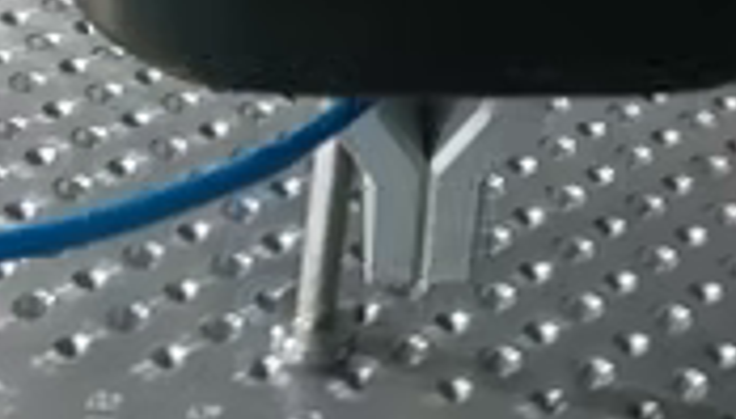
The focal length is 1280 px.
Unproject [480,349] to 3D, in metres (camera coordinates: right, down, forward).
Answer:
(0.024, 0.030, 0.278)

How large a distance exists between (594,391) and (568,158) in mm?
80

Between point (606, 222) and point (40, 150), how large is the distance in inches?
5.51

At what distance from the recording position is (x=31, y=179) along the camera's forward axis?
30.1 cm

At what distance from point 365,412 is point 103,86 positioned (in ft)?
0.410

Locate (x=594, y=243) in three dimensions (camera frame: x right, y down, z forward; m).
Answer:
(0.054, 0.008, 0.309)

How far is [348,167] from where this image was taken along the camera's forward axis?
24.1cm

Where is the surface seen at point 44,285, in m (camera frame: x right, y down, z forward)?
(-0.069, 0.016, 0.274)

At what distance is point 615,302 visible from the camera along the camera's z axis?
0.966 feet

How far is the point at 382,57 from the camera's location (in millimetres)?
88

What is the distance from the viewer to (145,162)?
0.311m

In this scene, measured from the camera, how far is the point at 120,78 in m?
0.337

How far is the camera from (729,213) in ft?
1.076

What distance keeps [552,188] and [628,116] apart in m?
0.045

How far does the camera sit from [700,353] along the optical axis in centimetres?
28.5

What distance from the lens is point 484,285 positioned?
0.293m
